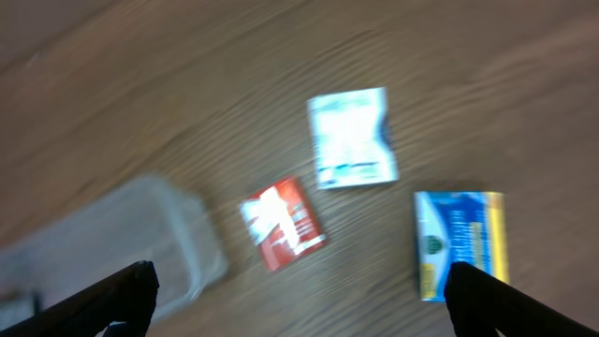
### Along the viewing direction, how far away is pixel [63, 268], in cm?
I'd estimate 41.2 cm.

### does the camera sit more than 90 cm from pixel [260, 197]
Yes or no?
No

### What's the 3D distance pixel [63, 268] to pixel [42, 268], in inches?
The distance is about 1.3 in.

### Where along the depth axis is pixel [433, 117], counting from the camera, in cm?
Looks like 36.3 cm.

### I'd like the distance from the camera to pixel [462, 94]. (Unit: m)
It's 0.362 m away.

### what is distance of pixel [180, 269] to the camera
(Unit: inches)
15.1 in.

